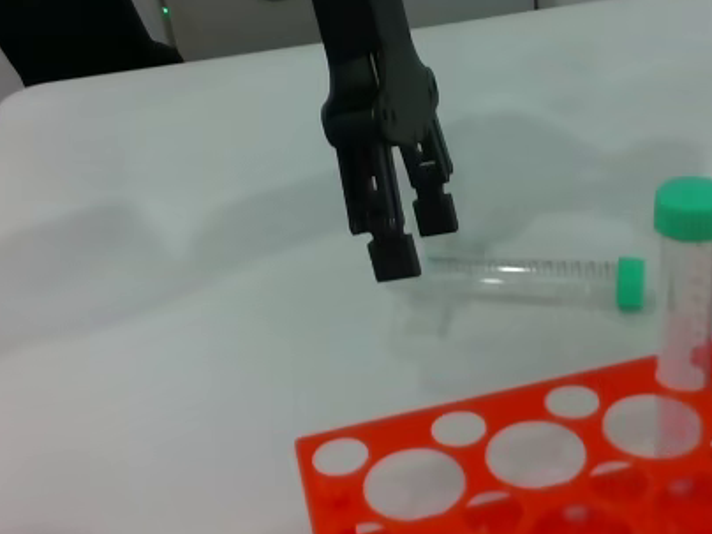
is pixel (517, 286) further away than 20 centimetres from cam Yes.
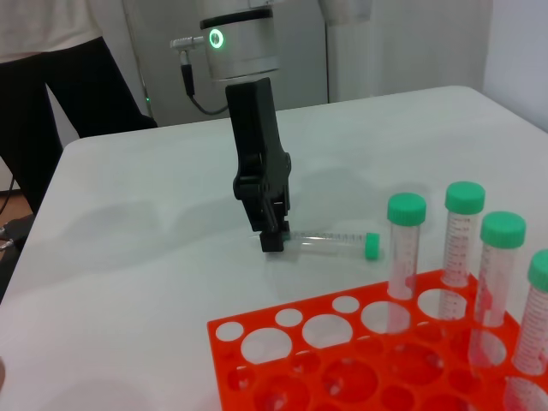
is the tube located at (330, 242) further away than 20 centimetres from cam Yes.
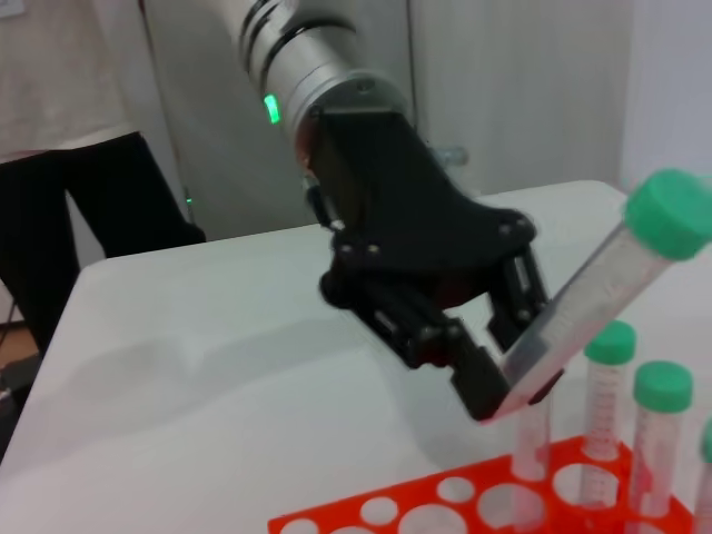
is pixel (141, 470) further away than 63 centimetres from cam No.
